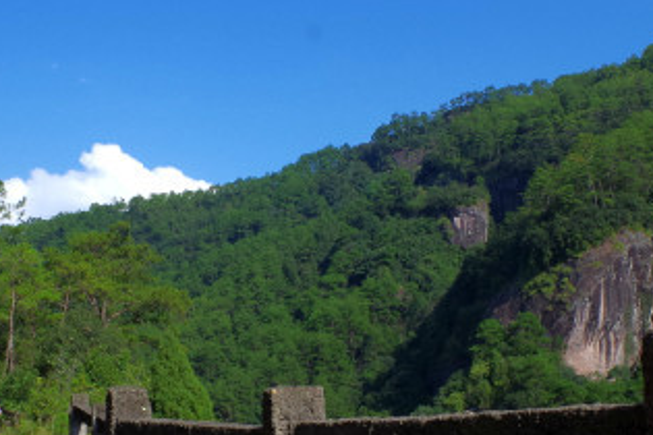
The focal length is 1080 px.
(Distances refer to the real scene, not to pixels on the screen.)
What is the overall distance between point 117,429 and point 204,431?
115 centimetres

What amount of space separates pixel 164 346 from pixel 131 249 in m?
16.1

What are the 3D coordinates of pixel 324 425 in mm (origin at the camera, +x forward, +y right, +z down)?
(3783, -11, 731)

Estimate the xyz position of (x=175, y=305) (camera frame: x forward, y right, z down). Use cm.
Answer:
(5977, -851, 493)

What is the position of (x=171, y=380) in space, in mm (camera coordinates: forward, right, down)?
(38159, -5579, 5810)

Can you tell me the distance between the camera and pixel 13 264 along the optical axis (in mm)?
40812

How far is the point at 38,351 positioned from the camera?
137 ft

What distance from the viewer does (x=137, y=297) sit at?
57.5m

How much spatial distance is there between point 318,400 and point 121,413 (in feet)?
6.93

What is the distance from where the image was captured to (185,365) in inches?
1570

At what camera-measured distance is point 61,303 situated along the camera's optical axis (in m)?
50.2

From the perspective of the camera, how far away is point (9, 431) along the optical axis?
2890 cm

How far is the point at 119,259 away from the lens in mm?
59620

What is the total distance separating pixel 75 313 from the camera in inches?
1922

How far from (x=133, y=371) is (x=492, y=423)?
3954cm

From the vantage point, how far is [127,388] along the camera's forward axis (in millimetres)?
6137
